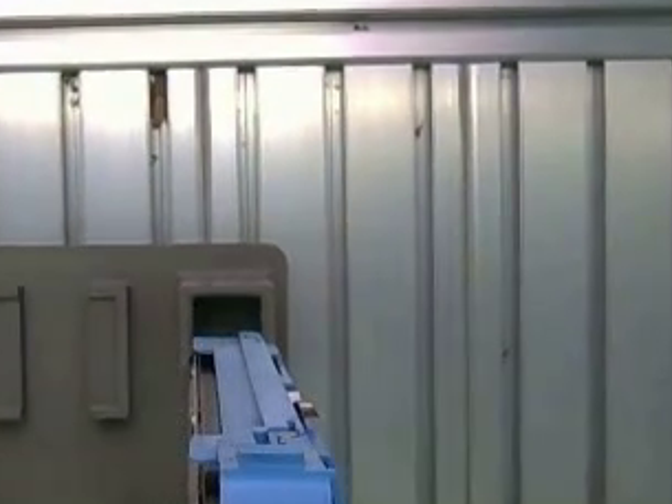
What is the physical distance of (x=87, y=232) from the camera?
38.7cm

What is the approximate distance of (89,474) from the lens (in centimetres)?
38.4

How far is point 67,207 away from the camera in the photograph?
38.7cm

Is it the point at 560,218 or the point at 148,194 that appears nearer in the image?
the point at 148,194

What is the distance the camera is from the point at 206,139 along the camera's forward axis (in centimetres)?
39.4

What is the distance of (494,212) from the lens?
41.6 centimetres

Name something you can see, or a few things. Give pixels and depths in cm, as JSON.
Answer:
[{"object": "disk", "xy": [256, 414], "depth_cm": 17.8}, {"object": "fixture plate", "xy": [45, 346], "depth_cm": 37.6}]

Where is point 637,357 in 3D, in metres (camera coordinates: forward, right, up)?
(0.431, 0.138, -0.049)

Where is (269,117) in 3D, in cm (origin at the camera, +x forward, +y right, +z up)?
(39.7, -3.0, 6.1)

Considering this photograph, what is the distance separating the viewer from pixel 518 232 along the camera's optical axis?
16.49 inches

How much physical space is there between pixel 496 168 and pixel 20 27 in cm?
22.6

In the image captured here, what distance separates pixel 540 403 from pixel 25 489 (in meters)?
0.240

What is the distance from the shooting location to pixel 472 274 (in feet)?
1.368

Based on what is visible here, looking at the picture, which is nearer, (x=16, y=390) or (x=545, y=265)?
(x=16, y=390)

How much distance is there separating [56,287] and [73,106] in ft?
0.272

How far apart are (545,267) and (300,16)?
0.161 metres

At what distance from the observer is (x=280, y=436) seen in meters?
0.159
